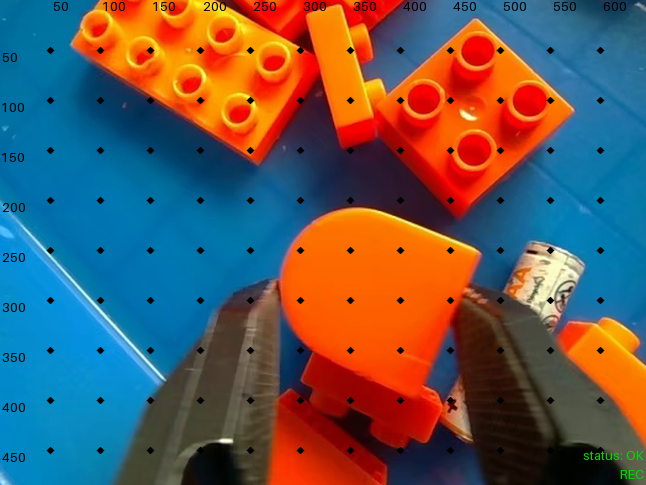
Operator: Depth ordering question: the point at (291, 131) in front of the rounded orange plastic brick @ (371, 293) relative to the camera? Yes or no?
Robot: no
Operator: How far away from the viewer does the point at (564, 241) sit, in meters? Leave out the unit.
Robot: 0.120
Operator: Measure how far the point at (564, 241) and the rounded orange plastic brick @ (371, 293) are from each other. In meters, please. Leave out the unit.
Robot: 0.059
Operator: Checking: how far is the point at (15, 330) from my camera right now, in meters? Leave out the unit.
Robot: 0.102
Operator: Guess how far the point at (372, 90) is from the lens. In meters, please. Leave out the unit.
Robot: 0.118
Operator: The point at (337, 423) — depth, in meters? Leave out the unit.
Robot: 0.116
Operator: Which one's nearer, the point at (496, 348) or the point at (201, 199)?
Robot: point at (496, 348)
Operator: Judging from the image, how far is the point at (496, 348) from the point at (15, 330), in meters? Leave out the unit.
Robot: 0.096
